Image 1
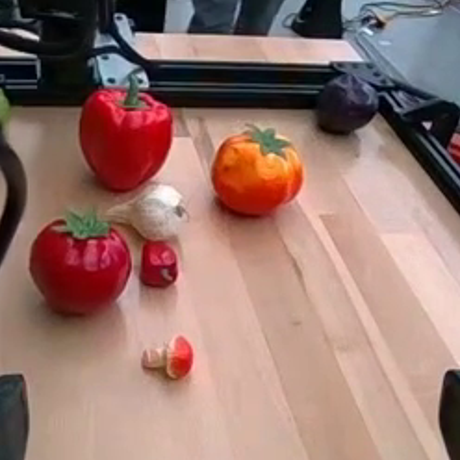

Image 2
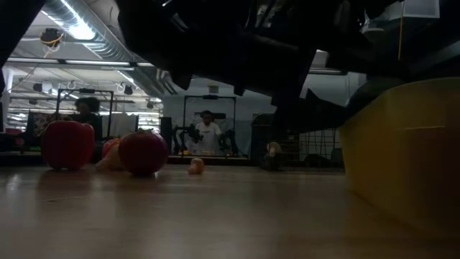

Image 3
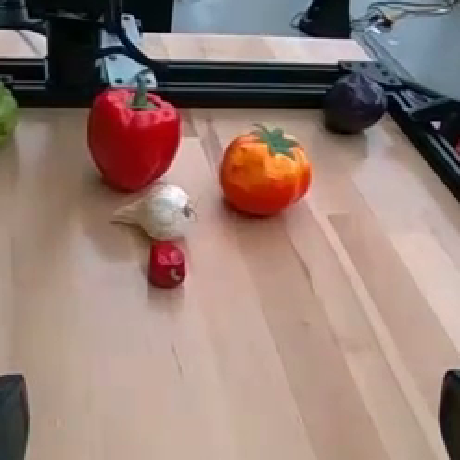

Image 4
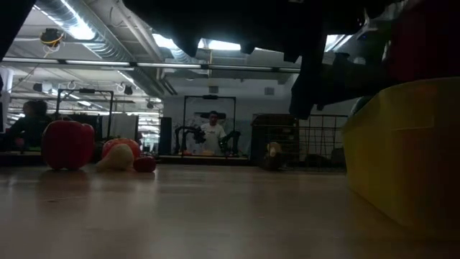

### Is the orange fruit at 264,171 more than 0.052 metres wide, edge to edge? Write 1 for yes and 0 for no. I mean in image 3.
1

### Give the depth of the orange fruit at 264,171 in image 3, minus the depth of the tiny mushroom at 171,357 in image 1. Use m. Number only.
0.103

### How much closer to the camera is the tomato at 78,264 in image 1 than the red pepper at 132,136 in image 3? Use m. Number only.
0.100

